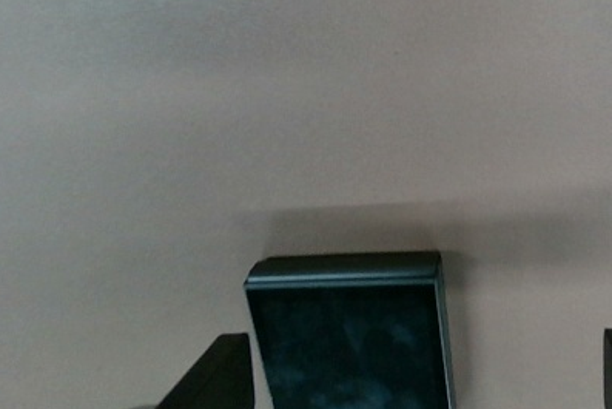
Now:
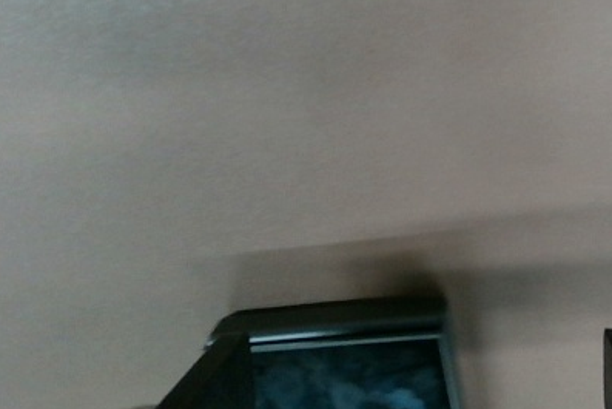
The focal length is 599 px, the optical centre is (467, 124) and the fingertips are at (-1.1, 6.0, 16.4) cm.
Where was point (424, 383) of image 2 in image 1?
[419, 320]
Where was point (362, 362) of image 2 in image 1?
[370, 299]
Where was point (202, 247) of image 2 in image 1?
[245, 202]
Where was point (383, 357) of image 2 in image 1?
[387, 296]
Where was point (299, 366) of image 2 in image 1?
[319, 301]
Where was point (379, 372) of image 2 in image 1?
[384, 309]
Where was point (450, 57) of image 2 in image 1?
[456, 60]
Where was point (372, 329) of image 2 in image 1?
[379, 274]
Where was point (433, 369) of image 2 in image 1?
[428, 309]
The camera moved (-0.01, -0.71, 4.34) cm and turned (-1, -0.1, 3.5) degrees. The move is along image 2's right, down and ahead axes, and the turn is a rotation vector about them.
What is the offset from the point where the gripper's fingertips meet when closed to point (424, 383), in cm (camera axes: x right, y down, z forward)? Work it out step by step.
Same point in image 1: (419, 320)
Lens distortion: small
With the camera's turn undone = (419, 320) rotated by (1, 0.1, -3.5) degrees = (432, 311)
Disparity in y = 311 - 383 = -72 px
Pixels from centre = 311 - 124 = 187 px
Depth = (focal length · move down - pixels from centre · move ahead) / disparity = (599 · (-0.71) - 187 · 4.34) / (-72) = (-425.29 - 811.58) / (-72) = -1236.87 / (-72) = 17.2 cm
Right of the camera = (x - centre x) · depth / focal length = (424 - 467) · 17.2 / 599 = -1.2 cm
Down from the camera = (y - centre y) · depth / focal length = (383 - 124) · 17.2 / 599 = 7.4 cm
Offset = (right, down, depth) - fingertips = (-1.2, 7.4, 17.2) - (-1.1, 6.0, 16.4) = (-0.1, 1.4, 0.8) cm
Between the fingers? maybe
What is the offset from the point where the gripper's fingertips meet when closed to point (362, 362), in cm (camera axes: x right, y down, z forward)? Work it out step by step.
Same point in image 1: (370, 299)
Lens distortion: small
With the camera's turn undone = (370, 299) rotated by (1, 0.1, -3.5) degrees = (382, 293)
Disparity in y = 293 - 362 = -69 px
Pixels from centre = 293 - 124 = 169 px
Depth = (focal length · move down - pixels from centre · move ahead) / disparity = (599 · (-0.71) - 169 · 4.34) / (-69) = (-425.29 - 733.46) / (-69) = -1158.75 / (-69) = 16.8 cm
Right of the camera = (x - centre x) · depth / focal length = (362 - 467) · 16.8 / 599 = -2.9 cm
Down from the camera = (y - centre y) · depth / focal length = (362 - 124) · 16.8 / 599 = 6.7 cm
Offset = (right, down, depth) - fingertips = (-2.9, 6.7, 16.8) - (-1.1, 6.0, 16.4) = (-1.8, 0.7, 0.4) cm
Between the fingers? yes
